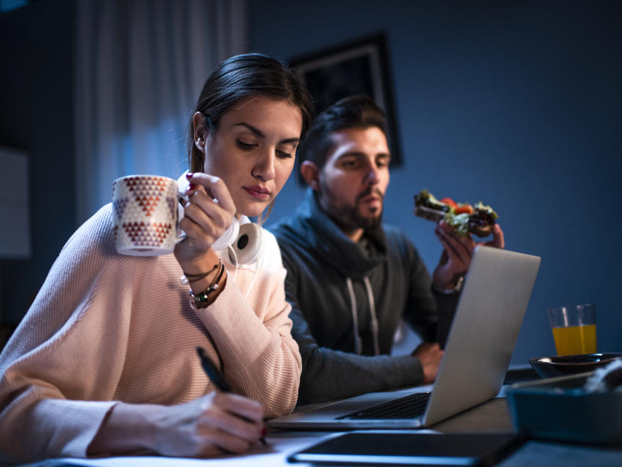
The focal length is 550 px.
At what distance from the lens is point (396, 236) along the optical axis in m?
2.23

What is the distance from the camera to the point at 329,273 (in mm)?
1937

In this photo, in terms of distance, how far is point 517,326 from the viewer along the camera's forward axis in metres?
1.03

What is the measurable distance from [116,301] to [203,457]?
0.38 m

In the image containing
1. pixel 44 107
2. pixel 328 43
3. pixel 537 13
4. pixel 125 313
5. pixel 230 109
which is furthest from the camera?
pixel 44 107

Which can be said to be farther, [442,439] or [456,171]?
[456,171]

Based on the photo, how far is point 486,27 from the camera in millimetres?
2647

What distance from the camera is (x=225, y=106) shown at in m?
1.19

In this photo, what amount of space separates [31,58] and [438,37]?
3.07m

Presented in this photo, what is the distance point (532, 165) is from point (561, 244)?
38 centimetres

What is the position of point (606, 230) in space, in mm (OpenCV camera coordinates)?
(1268, -14, 2384)

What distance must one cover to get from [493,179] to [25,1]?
3631 mm

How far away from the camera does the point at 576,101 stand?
2463 millimetres

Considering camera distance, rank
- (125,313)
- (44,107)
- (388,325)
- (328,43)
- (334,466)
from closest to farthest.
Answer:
1. (334,466)
2. (125,313)
3. (388,325)
4. (328,43)
5. (44,107)

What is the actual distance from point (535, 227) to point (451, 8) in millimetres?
1149

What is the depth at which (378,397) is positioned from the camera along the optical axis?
49.3 inches

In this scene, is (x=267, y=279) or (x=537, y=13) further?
(x=537, y=13)

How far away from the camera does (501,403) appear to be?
0.96 meters

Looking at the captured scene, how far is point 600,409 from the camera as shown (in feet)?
1.96

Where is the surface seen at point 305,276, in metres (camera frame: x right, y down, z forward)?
(-0.02, 0.15, 1.89)

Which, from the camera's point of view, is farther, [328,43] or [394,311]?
[328,43]

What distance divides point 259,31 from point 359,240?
1.78 m

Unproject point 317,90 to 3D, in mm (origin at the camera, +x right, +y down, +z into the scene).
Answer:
(36, -788, 3038)
